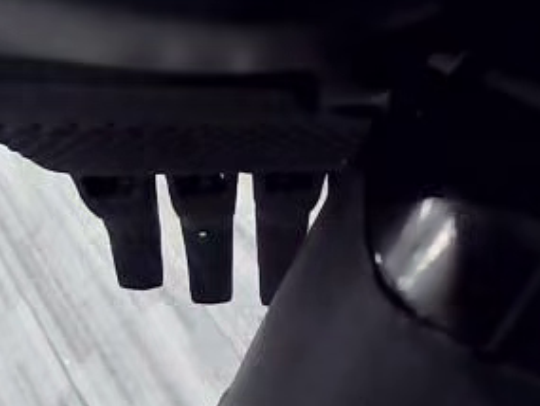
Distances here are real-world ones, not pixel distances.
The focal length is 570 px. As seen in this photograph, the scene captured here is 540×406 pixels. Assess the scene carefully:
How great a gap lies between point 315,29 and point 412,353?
3.1cm

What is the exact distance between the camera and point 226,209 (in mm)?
139

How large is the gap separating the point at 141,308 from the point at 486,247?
81.0 cm

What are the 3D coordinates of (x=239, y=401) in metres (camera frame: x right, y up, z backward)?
(-0.005, -0.029, -0.080)

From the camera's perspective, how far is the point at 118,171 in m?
0.094

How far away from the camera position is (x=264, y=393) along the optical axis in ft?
0.237

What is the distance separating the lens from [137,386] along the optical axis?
0.754m

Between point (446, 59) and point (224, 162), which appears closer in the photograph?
point (446, 59)

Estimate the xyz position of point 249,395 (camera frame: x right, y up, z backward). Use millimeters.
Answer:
(-3, -27, -77)

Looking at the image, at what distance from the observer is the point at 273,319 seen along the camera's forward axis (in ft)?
0.256

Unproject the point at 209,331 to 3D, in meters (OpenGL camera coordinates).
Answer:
(-0.083, -0.174, -0.763)

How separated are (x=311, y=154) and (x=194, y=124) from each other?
0.058ft

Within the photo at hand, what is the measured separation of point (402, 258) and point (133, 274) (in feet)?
0.387

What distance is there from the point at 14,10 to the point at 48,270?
3.035ft

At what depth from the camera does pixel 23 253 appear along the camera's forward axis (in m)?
0.947

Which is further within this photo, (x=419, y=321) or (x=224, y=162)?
(x=224, y=162)

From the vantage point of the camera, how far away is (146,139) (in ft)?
0.269

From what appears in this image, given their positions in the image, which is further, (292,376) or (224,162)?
(224,162)

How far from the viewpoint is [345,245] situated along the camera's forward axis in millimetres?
61

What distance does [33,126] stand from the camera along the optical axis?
2.93 inches
